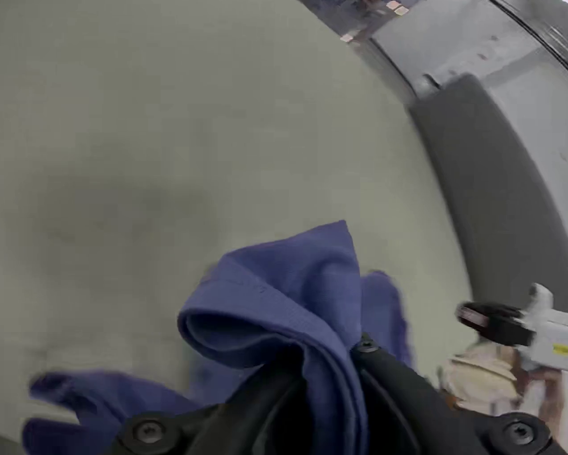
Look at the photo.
The image puts the point at x=175, y=288 at a depth of 8.8 in.
The 3D distance between the point at x=440, y=337 and the point at x=406, y=153 comes to 28.3 in.
The estimated depth of the point at x=175, y=170 from the camera is 10.5 in.
Measured from the camera, the point at x=499, y=25 is 154.3 in away.
The depth of the point at x=440, y=337 is 21.3 in.
